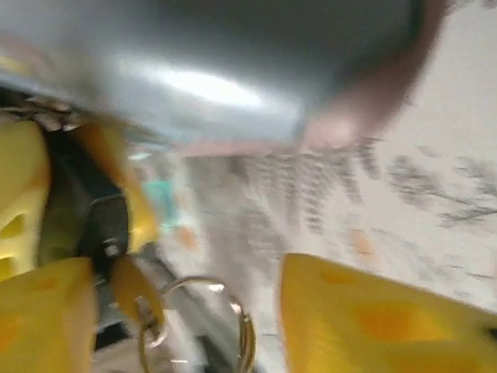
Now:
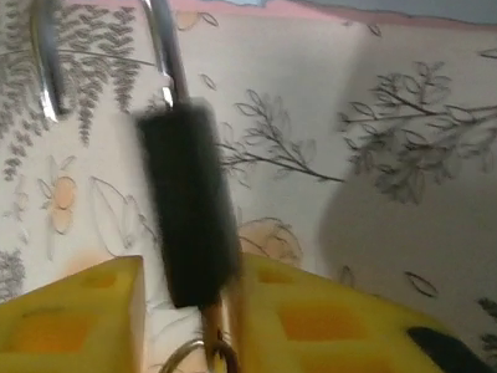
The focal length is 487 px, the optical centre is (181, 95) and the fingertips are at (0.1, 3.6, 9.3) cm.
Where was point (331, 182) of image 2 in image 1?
out of view
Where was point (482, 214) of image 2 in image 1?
out of view
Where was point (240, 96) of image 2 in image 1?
[455, 162]
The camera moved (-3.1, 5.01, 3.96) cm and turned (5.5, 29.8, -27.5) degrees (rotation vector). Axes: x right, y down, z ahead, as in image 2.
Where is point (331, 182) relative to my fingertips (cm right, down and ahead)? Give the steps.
Same point in image 1: out of view, so can't triangulate
Depth ≈ 9.5 cm
Right of the camera = (x − centre x) × depth / focal length = (331 − 181) × 9.5 / 487 = 2.9 cm
Down from the camera = (y − centre y) × depth / focal length = (182 − 95) × 9.5 / 487 = 1.7 cm
From the fingertips = (right, down, depth) − fingertips = (2.9, 1.7, 9.5) − (0.1, 3.6, 9.3) = (2.8, -1.9, 0.2) cm
Between the fingers? maybe
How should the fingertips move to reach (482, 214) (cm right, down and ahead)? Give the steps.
Same point in image 1: out of view, so can't triangulate
Depth ≈ 7.7 cm
Right of the camera = (x − centre x) × depth / focal length = (482 − 181) × 7.7 / 487 = 4.8 cm
Down from the camera = (y − centre y) × depth / focal length = (214 − 95) × 7.7 / 487 = 1.9 cm
From the fingertips = (right, down, depth) − fingertips = (4.8, 1.9, 7.7) − (0.1, 3.6, 9.3) = (4.7, -1.7, -1.6) cm
Between the fingers? no
